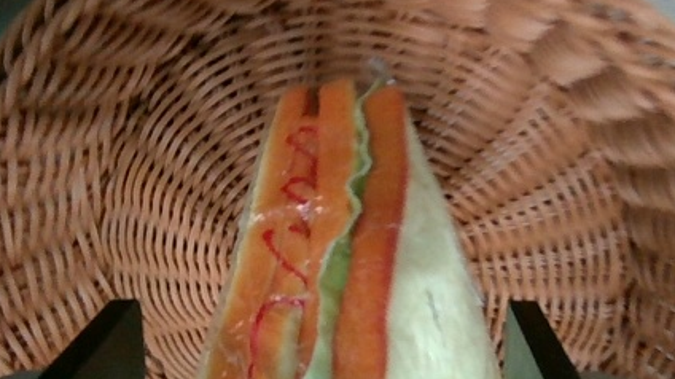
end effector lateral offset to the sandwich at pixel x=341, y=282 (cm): right 0.4
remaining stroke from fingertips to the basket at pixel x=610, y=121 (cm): 5.0
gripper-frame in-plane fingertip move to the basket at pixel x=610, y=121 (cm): right 9.1 / up 4.2
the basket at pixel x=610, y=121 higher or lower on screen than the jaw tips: higher
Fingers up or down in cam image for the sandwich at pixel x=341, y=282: up
